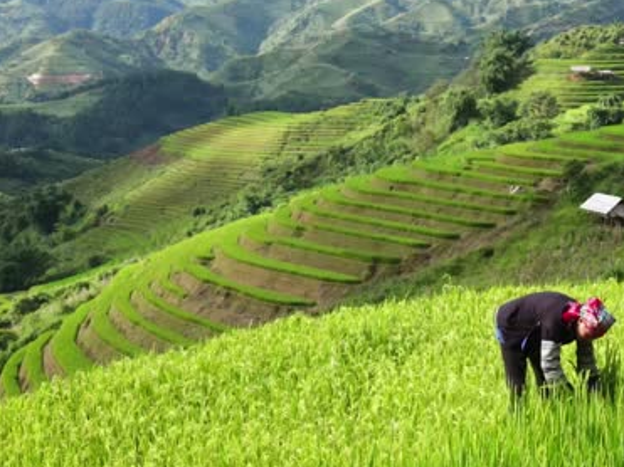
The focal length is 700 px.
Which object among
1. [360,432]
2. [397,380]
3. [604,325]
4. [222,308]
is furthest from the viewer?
[222,308]

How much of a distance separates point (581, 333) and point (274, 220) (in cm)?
5040

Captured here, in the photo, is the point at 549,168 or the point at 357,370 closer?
the point at 357,370

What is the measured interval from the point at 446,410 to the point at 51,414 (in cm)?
660

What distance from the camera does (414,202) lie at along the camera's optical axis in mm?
52072

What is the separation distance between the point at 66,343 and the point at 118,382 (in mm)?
38114

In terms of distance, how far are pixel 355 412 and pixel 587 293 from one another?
24.1 feet

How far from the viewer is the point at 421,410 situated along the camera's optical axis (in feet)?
26.0

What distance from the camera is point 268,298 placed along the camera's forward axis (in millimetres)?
44186

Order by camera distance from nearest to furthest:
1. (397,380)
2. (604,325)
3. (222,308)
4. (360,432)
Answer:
1. (604,325)
2. (360,432)
3. (397,380)
4. (222,308)

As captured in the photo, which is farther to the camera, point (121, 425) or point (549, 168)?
point (549, 168)

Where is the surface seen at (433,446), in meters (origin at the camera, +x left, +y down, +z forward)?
(-1.01, 1.76, 5.74)

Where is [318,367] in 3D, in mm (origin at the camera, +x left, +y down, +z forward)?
(-131, 2179, 11434)

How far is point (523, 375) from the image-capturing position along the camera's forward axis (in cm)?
669

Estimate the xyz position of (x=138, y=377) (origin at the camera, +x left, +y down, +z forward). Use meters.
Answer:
(2.93, 2.46, 12.28)

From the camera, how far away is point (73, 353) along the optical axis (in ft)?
149

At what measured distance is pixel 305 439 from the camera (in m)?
8.04

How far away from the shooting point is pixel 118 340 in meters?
44.8

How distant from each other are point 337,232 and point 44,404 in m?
38.9

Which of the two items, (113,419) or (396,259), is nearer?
(113,419)

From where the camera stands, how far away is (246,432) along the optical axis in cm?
893

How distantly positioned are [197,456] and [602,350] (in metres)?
5.06

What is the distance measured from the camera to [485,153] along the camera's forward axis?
55629mm
